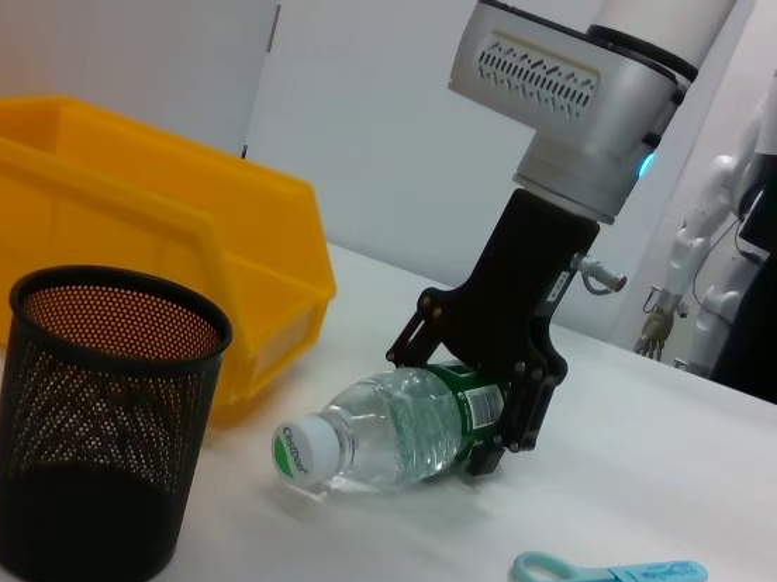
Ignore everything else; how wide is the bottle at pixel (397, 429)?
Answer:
About 6.1 cm.
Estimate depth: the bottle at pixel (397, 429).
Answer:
About 43.5 cm.
